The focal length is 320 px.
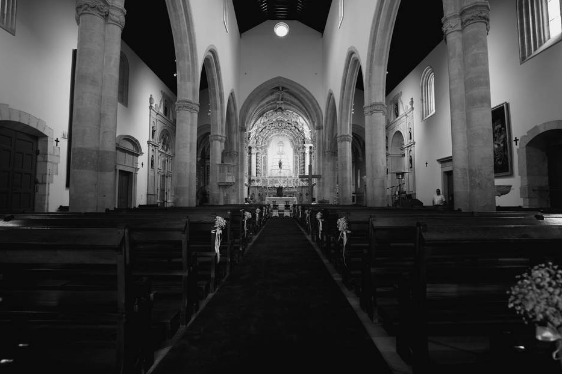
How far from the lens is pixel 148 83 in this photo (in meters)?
15.0

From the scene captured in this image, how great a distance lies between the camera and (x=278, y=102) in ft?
81.7

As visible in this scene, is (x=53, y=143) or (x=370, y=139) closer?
(x=53, y=143)

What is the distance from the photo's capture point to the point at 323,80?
20.2 meters

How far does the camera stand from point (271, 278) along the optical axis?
15.1ft

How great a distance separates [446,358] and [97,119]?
5.59m

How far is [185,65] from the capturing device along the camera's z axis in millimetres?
9805

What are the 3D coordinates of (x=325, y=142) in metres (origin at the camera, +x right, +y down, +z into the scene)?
(2.79, -2.81, 20.09)

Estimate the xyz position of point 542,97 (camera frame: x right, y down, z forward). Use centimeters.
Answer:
(680, -233, 839)

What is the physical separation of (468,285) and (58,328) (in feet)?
8.42

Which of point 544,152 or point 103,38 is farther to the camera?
point 544,152

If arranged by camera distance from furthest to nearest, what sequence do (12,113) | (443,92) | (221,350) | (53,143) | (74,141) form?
1. (443,92)
2. (53,143)
3. (12,113)
4. (74,141)
5. (221,350)

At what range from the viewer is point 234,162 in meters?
19.8

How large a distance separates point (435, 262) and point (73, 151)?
211 inches

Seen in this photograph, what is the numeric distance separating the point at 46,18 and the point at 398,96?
51.6 feet

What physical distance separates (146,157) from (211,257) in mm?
12381

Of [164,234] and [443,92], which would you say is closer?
[164,234]

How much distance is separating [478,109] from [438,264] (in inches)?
165

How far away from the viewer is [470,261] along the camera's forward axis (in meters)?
2.61

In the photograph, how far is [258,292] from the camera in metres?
3.90

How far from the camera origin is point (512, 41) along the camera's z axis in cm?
940

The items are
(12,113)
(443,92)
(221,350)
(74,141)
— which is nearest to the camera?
(221,350)

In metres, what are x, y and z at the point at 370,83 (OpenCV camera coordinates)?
(2.93, -3.42, 10.55)
